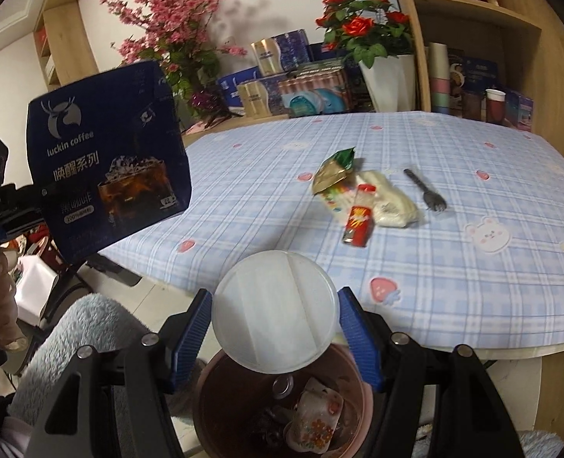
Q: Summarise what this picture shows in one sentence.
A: A gripper holds a round white lid-like object above a brown bin with some litter in it, in front of a table with a blue-and-white checked cloth holding a black fork and some wrappers, while a dark blue luckin coffee bag is held up at the left.
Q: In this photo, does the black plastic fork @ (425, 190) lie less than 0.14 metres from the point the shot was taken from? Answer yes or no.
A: No
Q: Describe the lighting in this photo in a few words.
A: Bright, fairly even indoor lighting
